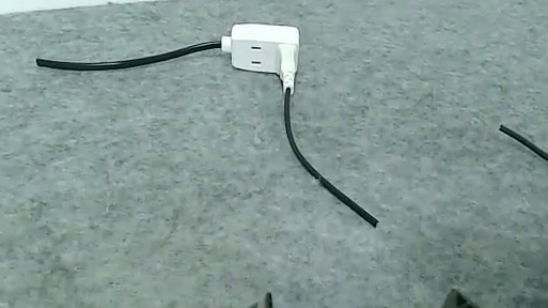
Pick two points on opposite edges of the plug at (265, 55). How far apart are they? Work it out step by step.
True size ≈ 5.5 cm
Endpoints: (228, 52), (297, 58)
Size in pixels = sqrt((297 - 228)^2 + (58 - 52)^2) = 69 px
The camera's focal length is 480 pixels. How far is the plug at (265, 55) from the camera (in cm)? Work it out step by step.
Depth = focal length * true size / size in pixels = 480 * 5.5 / 69 = 38.3 cm
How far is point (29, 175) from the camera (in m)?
0.270
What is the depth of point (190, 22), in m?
0.421
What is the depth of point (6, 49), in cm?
35.3
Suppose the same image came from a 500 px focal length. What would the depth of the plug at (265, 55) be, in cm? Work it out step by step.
Depth = focal length * true size / size in pixels = 500 * 5.5 / 69 = 39.9 cm
